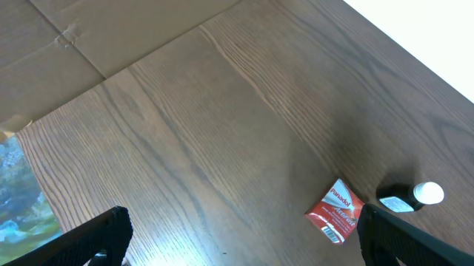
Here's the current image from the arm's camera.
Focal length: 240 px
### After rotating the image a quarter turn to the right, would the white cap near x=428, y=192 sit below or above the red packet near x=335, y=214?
below

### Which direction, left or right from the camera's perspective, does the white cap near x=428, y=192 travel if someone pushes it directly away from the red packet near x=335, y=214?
right

